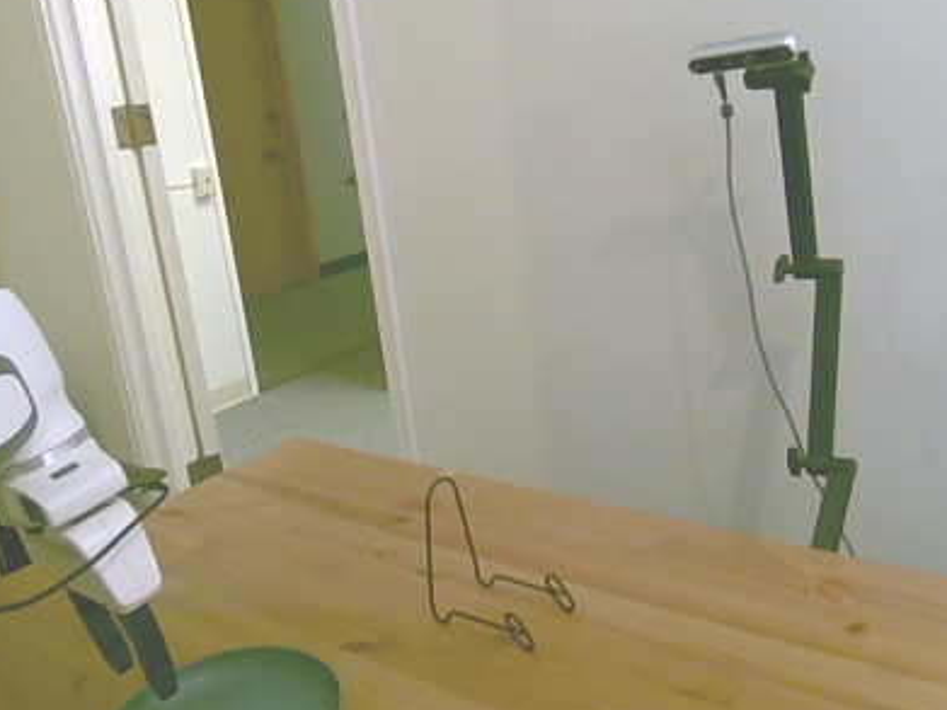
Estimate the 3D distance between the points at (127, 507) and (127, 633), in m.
0.11
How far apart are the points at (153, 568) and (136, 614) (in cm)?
5.8
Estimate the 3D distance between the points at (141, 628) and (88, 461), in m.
0.14
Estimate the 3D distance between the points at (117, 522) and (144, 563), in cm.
3.7
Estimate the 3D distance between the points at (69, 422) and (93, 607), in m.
0.18
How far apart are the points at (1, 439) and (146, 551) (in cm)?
13.4
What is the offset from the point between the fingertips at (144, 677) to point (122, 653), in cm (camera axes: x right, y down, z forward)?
-2.8, -1.0, 2.9
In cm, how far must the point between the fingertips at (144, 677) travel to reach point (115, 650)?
4.4
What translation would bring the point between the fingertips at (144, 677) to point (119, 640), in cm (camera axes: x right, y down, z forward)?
-3.0, -2.1, 2.8
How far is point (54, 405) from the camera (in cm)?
72.9
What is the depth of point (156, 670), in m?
0.76
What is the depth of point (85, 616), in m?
0.81
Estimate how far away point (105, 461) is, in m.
0.72
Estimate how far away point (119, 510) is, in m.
0.70
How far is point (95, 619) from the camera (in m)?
0.82
